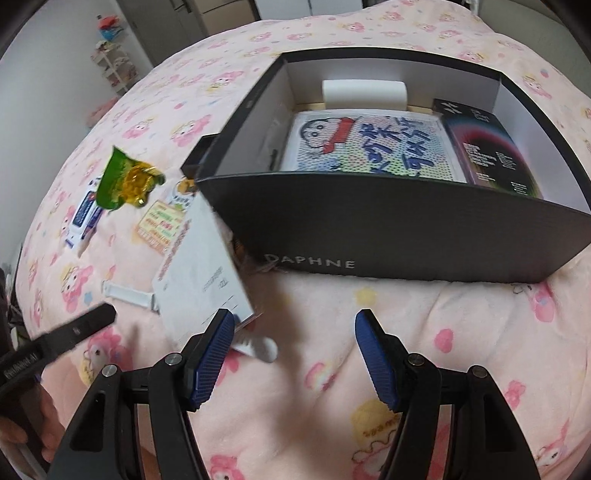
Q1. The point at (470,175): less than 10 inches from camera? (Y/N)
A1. Y

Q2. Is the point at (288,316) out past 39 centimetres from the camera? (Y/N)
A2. N

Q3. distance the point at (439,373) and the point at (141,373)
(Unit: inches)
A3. 4.2 inches

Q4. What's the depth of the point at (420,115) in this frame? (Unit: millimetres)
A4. 212 millimetres

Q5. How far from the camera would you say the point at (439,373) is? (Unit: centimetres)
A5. 5.9 centimetres

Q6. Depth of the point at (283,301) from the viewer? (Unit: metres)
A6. 0.180 metres

